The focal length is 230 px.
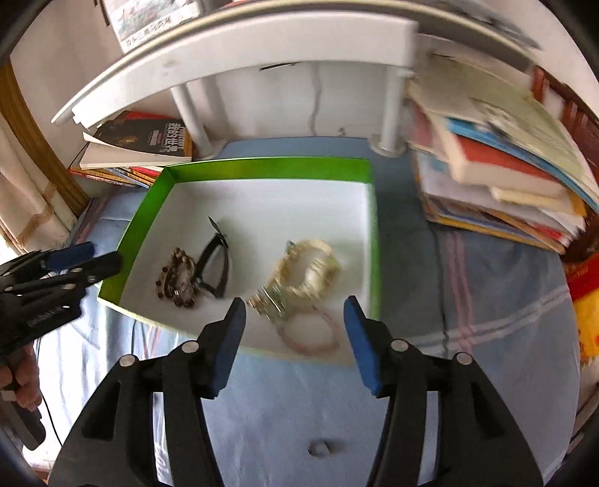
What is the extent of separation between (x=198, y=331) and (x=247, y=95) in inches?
15.82

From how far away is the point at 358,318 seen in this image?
92 mm

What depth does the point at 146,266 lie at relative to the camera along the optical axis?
256 mm

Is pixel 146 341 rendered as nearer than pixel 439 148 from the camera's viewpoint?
No

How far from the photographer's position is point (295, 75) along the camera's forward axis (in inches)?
12.69

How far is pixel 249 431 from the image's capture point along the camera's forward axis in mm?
165

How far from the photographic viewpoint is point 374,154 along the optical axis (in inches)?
13.98

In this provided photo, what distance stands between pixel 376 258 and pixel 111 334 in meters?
0.35

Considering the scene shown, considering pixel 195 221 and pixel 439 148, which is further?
pixel 195 221

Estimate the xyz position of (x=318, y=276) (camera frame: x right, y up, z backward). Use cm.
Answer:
(1.9, -2.9, -20.4)

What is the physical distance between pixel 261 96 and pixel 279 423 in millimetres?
488

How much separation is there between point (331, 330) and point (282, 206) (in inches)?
6.68

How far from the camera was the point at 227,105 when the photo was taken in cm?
38.7

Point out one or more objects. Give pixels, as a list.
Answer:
- pink bracelet (313,333)

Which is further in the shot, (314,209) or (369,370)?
(314,209)

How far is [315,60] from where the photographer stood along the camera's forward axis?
0.277 feet

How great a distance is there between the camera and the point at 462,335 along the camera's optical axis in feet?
0.60

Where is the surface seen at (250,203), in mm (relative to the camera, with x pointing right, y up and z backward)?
(-63, 55, -311)
